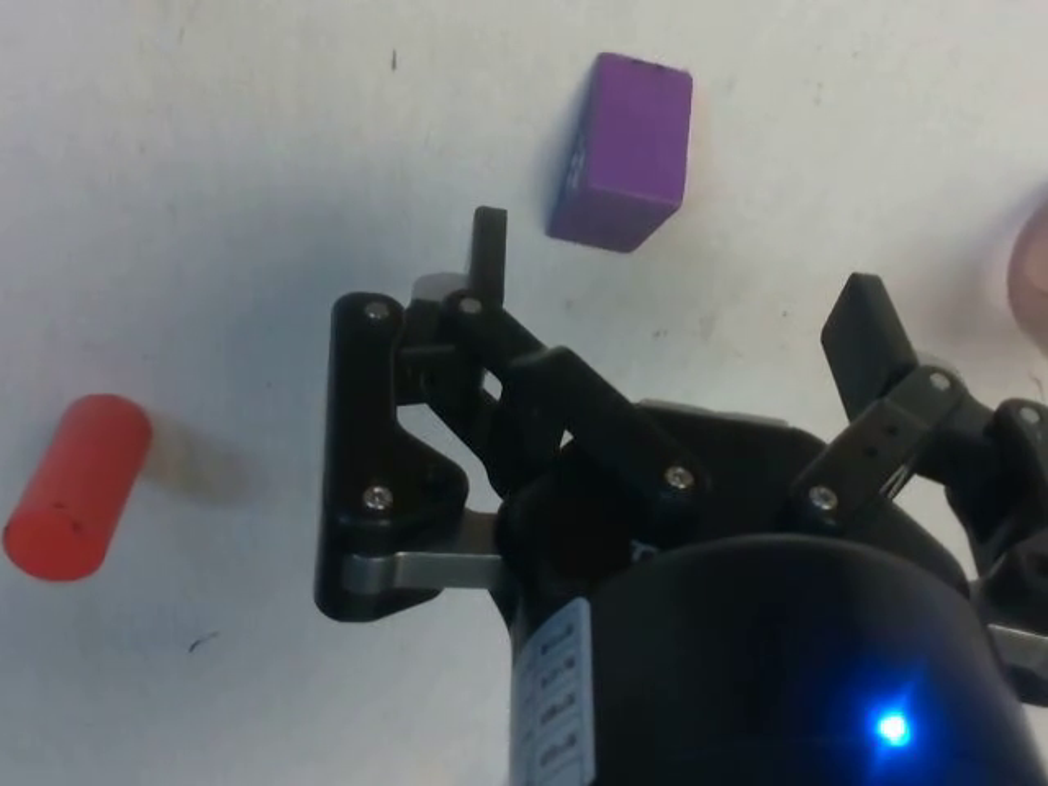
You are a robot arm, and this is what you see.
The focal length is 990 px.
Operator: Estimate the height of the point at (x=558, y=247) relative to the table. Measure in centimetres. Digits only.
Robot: 0.0
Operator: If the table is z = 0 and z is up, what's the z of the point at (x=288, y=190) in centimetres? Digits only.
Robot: 0.0
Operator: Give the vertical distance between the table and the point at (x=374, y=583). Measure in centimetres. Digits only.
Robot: 18.0
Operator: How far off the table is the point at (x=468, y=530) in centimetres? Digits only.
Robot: 17.4
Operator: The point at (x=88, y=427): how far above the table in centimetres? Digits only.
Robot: 2.0
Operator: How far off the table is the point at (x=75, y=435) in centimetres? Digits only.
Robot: 2.5
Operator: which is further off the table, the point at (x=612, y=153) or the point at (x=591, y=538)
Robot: point at (x=591, y=538)
